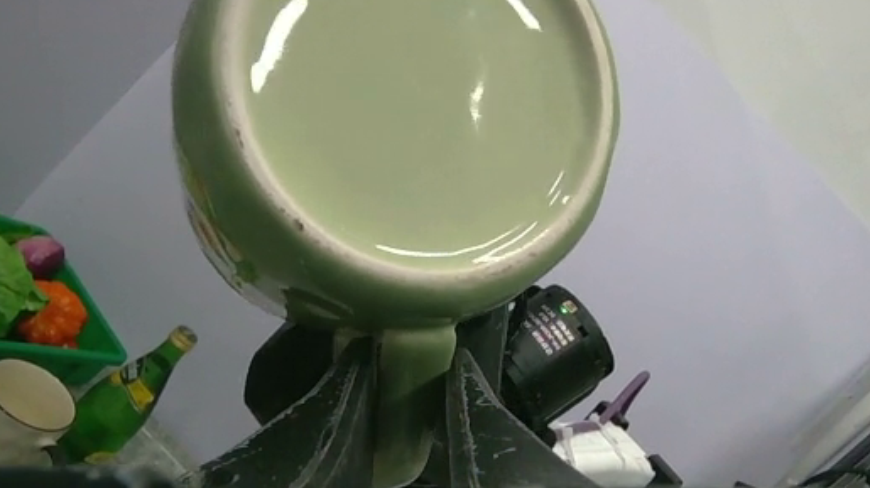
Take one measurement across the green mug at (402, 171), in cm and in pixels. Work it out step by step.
Actual size ≈ 7.1 cm
Edges: (184, 23), (547, 270)
Size in pixels = √((547 - 184)² + (270 - 23)²) = 439 px
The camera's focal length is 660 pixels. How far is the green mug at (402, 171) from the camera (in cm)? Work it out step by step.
Depth = focal length · actual size / size in pixels = 660 · 7.1 / 439 = 10.7 cm
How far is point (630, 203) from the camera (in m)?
0.902
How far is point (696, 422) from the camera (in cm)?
89.6
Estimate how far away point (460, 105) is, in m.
0.111
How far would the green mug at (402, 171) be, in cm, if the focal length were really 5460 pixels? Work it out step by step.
Depth = focal length · actual size / size in pixels = 5460 · 7.1 / 439 = 88.3 cm
